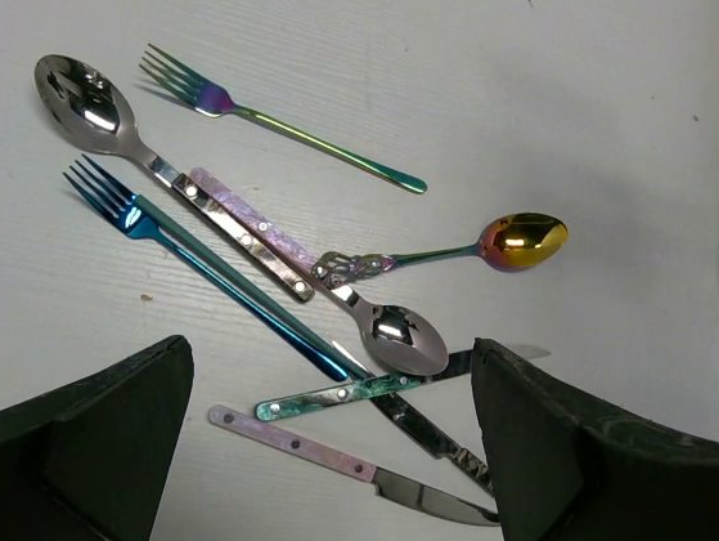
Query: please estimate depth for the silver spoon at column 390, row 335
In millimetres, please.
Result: 335
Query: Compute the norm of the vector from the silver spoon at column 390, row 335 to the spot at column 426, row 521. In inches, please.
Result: 5.3
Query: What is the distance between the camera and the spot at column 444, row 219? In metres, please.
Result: 0.388
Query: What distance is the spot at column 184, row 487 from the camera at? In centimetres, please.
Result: 29.7
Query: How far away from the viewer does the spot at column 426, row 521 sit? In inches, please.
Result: 13.5
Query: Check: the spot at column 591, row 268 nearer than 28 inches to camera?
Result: Yes
